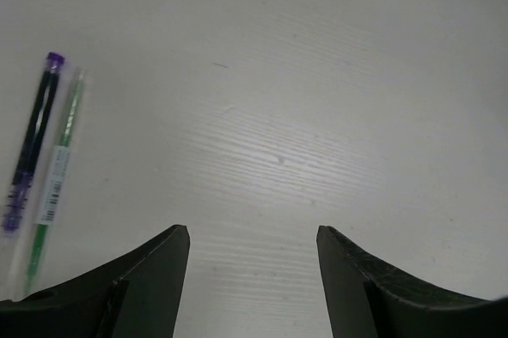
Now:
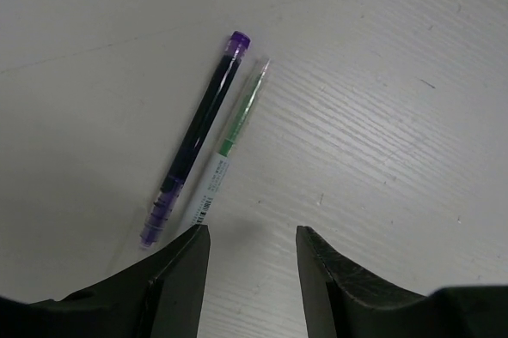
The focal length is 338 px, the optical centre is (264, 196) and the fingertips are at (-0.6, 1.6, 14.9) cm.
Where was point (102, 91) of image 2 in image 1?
out of view
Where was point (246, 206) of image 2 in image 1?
[95, 184]
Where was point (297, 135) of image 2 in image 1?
[128, 122]
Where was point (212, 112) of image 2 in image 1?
[44, 114]
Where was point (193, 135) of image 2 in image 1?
[32, 134]
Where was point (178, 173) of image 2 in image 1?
[25, 167]
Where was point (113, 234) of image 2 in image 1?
out of view
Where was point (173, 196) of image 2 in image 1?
[25, 187]
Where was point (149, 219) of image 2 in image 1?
[7, 210]
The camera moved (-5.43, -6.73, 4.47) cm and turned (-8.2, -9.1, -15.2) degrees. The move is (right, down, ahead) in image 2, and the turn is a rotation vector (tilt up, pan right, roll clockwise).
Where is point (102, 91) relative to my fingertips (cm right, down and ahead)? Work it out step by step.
In image 1: out of view, so can't triangulate
Depth ≈ 15.9 cm
Right of the camera = (x − centre x) × depth / focal length = (102 − 264) × 15.9 / 338 = -7.6 cm
Down from the camera = (y − centre y) × depth / focal length = (91 − 196) × 15.9 / 338 = -4.9 cm
Offset = (right, down, depth) − fingertips = (-7.6, -4.9, 15.9) − (-0.6, 1.6, 14.9) = (-7.0, -6.5, 1.0) cm
Is that point where the fingertips would close? no
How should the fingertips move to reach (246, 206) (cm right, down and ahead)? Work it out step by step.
In image 1: (95, 184)
Lens distortion: small
Without the rotation = (95, 184) rotated by (8.2, 9.1, 15.2) degrees = (169, 102)
Disparity in y = 102 − 206 = -104 px
Pixels from centre = 102 − 196 = -94 px
Depth = (focal length × move down − pixels from centre × move ahead) / disparity = (338 × (-6.73) − (-94) × 4.47) / (-104) = (-2274.74 − (-420.18)) / (-104) = -1854.56 / (-104) = 17.8 cm
Right of the camera = (x − centre x) × depth / focal length = (246 − 264) × 17.8 / 338 = -0.9 cm
Down from the camera = (y − centre y) × depth / focal length = (206 − 196) × 17.8 / 338 = 0.5 cm
Offset = (right, down, depth) − fingertips = (-0.9, 0.5, 17.8) − (-0.6, 1.6, 14.9) = (-0.3, -1.1, 2.9) cm
Is that point where the fingertips would close? no
